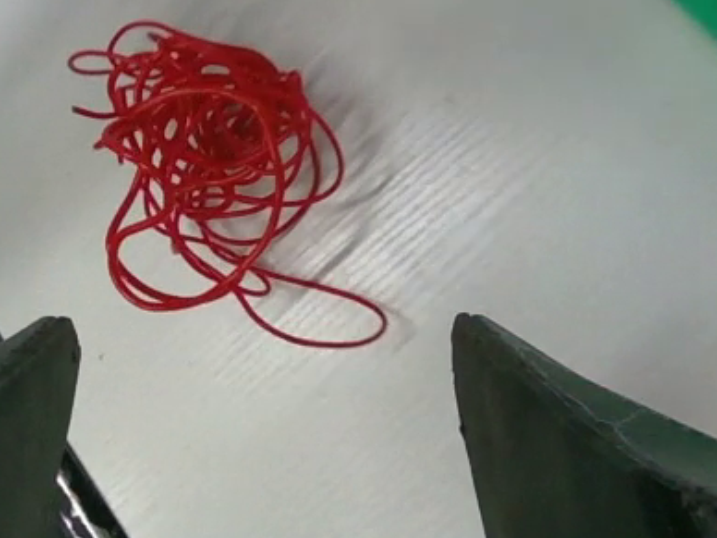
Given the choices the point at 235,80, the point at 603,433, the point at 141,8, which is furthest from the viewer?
the point at 141,8

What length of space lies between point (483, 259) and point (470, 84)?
53 millimetres

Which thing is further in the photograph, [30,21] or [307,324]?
[30,21]

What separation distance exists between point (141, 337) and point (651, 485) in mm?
229

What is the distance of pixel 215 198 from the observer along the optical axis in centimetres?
25.8

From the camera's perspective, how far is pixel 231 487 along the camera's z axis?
10.62 inches

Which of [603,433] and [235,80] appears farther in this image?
[235,80]

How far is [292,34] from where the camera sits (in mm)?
262

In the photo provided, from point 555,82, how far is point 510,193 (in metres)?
0.034

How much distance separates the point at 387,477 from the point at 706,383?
0.310ft

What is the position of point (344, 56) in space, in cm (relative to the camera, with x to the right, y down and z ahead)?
(-0.5, -6.8, 25.6)

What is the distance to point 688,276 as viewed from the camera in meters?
0.225

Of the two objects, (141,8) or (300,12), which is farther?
(141,8)

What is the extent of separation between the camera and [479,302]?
0.243 m

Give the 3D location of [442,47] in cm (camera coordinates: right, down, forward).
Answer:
(2.5, -6.8, 24.6)

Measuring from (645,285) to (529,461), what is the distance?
131 mm

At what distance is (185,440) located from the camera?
275mm

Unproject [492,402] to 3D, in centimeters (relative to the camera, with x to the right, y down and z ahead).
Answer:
(2.0, 2.1, 12.8)

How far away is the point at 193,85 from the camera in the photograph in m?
0.230

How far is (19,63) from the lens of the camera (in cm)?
30.0

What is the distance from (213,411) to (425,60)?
0.136m

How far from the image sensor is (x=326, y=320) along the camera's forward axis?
0.259 m

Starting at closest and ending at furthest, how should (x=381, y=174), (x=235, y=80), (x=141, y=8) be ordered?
(x=235, y=80)
(x=381, y=174)
(x=141, y=8)
